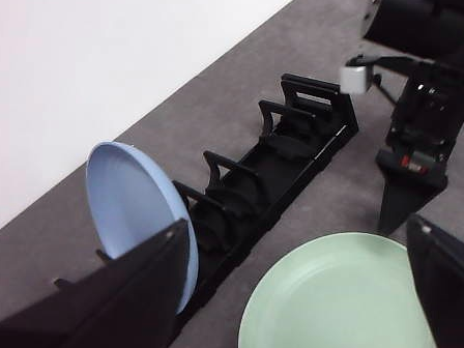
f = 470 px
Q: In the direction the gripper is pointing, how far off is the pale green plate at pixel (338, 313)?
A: The pale green plate is 26.3 cm ahead.
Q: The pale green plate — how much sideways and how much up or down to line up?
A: Just 3.9 cm right and 25.6 cm down.
